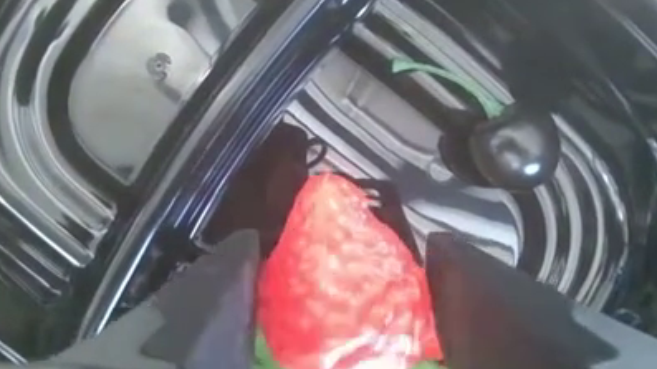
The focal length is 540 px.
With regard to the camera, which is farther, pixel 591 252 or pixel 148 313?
pixel 591 252

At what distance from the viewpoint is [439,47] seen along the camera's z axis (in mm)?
159

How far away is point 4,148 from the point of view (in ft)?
0.470

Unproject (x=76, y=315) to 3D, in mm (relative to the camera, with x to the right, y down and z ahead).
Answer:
(-58, 30, 121)

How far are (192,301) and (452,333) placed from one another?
4.5 centimetres

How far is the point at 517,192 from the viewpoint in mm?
163

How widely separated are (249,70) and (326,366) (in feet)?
0.217

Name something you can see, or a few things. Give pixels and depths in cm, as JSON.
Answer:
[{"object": "small dark round berry", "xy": [512, 146], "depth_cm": 15.2}]

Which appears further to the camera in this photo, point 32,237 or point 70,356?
point 32,237

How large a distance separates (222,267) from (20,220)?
3.51 inches

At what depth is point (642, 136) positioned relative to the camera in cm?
14.7

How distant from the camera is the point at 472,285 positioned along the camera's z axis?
0.084m

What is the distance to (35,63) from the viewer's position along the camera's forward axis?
0.474ft

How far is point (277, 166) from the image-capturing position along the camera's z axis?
0.160 meters

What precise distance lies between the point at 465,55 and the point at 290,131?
56mm

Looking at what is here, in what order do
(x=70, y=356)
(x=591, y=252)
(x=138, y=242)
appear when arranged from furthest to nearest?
(x=591, y=252) > (x=138, y=242) > (x=70, y=356)

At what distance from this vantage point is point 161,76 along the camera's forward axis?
15.3 centimetres

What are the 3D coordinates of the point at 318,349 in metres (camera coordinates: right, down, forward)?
(-0.002, 0.031, 0.101)
